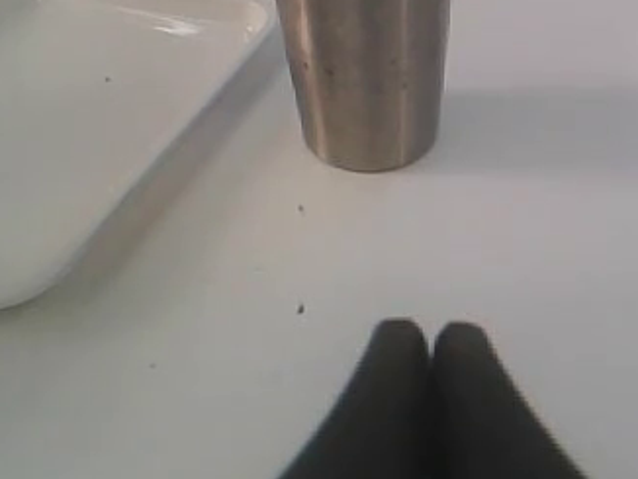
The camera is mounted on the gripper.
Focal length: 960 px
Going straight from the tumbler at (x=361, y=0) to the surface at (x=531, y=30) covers 0.189 m.
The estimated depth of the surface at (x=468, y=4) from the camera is 0.533 m.
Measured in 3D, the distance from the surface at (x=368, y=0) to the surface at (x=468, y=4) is 0.204 m.
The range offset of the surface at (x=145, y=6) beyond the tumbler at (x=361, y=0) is 0.196 m.
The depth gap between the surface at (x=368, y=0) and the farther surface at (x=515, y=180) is 0.057 m.
